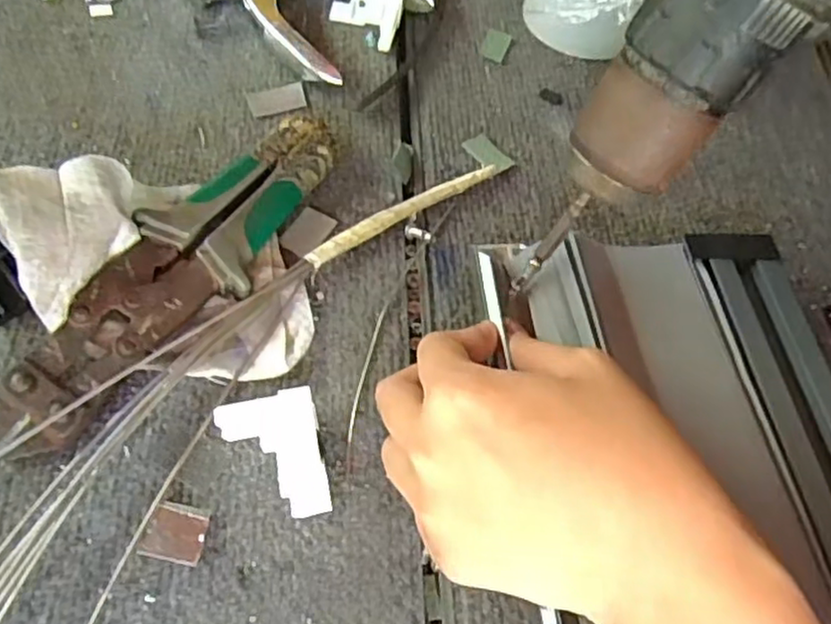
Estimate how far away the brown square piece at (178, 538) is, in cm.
25.2
